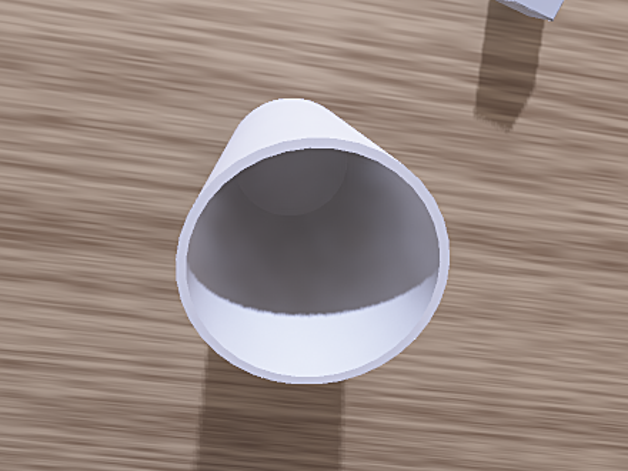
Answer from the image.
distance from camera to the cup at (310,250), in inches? 11.0 inches from the camera.
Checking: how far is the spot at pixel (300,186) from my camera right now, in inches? 11.9 inches from the camera.
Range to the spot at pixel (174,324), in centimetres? The camera is 33.1 centimetres from the spot at pixel (174,324).
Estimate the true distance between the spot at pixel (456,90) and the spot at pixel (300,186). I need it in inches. 3.2 inches
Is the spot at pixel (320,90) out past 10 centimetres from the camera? Yes
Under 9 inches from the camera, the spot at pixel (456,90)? No
